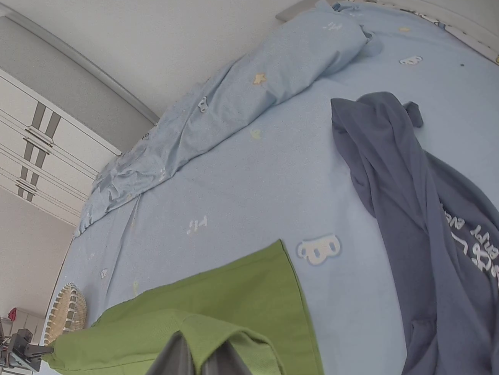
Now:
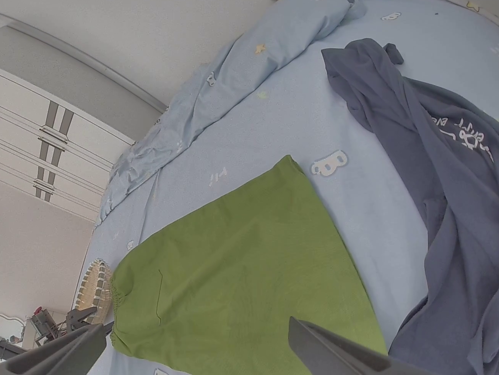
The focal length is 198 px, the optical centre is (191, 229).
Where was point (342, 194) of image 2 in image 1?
[327, 292]
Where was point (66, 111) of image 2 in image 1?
[53, 114]
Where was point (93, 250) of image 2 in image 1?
[69, 264]
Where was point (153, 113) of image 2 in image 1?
[144, 123]
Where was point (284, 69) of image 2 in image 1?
[283, 106]
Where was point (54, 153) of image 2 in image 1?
[38, 154]
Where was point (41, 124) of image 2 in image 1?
[27, 124]
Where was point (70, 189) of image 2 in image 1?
[53, 192]
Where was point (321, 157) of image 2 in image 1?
[311, 237]
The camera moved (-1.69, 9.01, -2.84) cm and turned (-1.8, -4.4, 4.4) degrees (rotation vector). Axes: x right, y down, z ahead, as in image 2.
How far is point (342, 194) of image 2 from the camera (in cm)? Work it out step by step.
Same point in image 1: (327, 292)
Lens distortion: too large to triangulate
Depth ≈ 19.8 cm
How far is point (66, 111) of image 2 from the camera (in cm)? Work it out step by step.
Same point in image 1: (53, 114)
Lens distortion: too large to triangulate
Depth ≈ 106.6 cm
